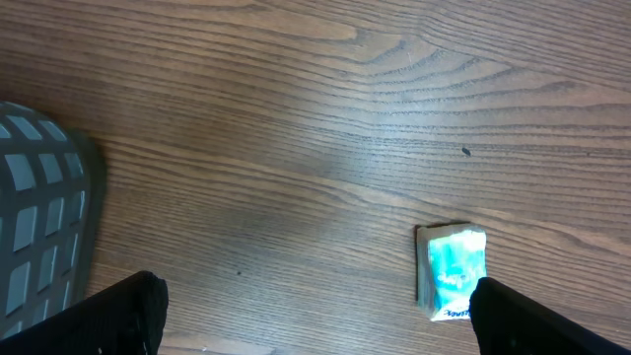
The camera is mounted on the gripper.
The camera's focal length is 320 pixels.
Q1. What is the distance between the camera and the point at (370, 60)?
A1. 25.5 cm

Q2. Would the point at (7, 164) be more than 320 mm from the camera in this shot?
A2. no

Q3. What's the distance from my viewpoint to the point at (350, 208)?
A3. 27.2 cm

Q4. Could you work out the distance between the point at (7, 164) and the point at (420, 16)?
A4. 27.9 cm

